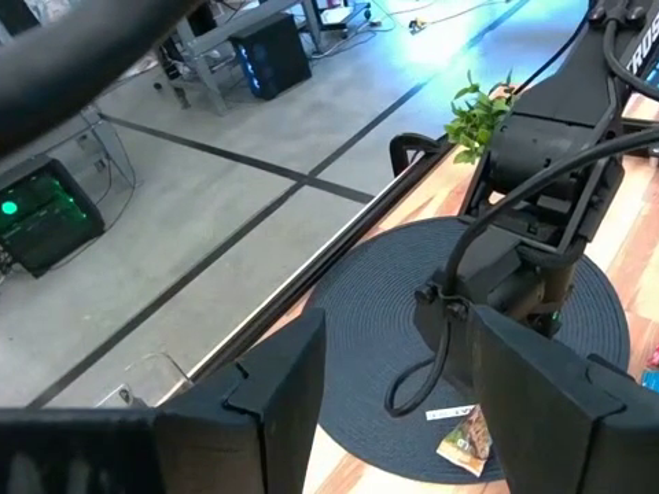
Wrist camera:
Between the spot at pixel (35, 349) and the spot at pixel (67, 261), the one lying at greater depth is the spot at pixel (67, 261).
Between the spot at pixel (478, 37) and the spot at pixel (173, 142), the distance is 2.47 m.
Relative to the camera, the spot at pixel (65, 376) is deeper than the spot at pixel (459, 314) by 1.65 m.
